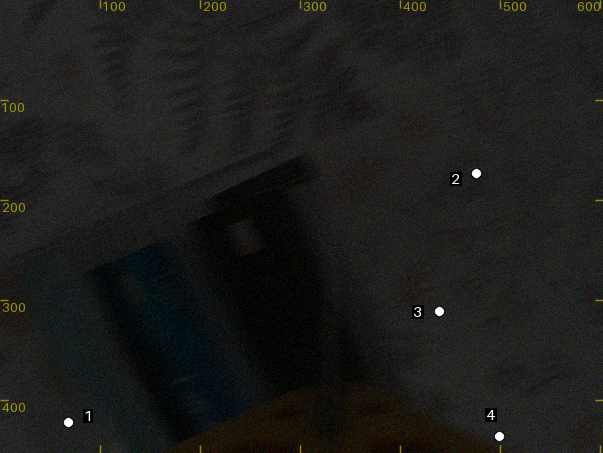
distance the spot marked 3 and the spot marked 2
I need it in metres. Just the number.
0.072

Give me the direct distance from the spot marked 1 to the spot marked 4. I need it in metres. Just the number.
0.205

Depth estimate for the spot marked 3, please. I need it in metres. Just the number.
0.231

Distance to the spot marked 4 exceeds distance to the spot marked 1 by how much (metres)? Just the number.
0.050

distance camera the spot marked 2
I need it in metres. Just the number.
0.235

